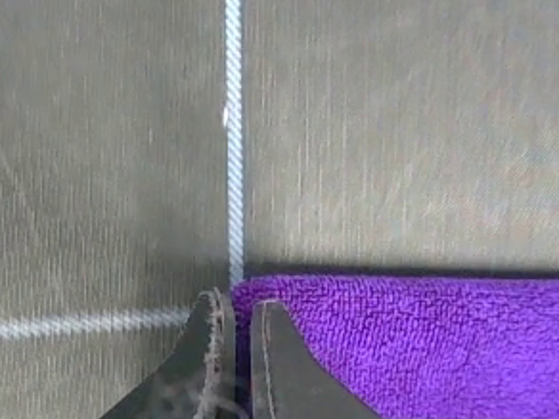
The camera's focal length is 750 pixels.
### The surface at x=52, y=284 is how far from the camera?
152mm

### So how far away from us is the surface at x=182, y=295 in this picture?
159mm

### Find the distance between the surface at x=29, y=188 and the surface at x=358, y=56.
73mm

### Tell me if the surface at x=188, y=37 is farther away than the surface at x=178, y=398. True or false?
true

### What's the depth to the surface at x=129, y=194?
153mm

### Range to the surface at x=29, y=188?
149mm

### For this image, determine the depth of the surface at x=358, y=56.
161mm

